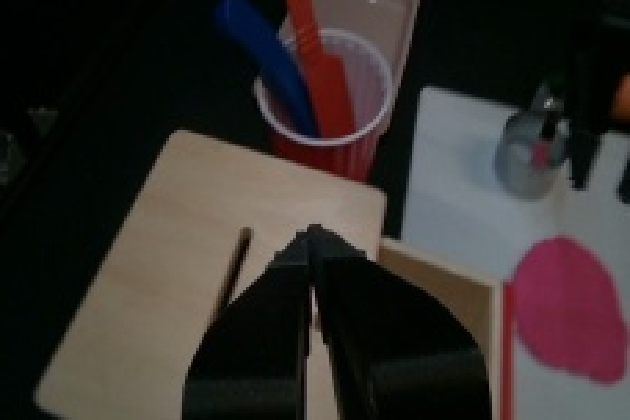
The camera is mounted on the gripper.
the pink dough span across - 8.8 cm
